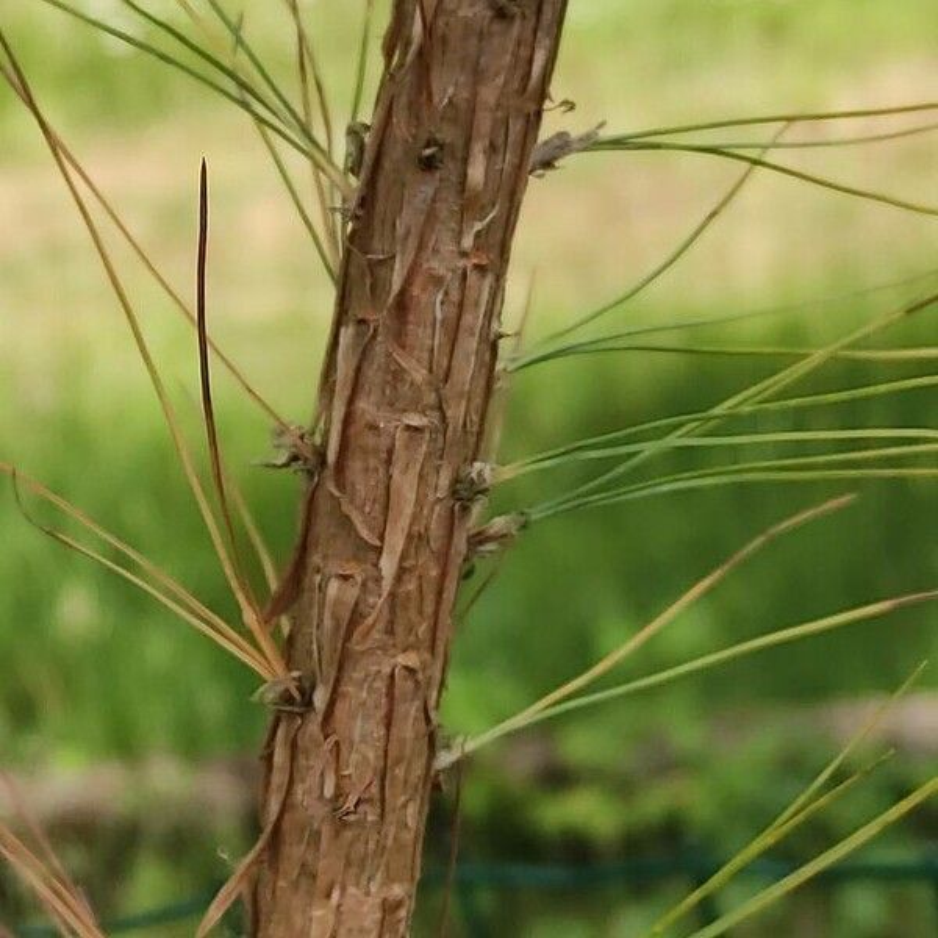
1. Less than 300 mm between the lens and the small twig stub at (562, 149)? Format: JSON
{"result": false}
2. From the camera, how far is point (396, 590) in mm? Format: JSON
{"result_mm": 383}
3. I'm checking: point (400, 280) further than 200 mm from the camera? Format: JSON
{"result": true}
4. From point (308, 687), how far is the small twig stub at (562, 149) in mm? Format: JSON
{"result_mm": 95}
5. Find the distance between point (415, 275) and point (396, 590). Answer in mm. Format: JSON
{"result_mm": 51}
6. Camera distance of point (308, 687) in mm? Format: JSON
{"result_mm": 389}
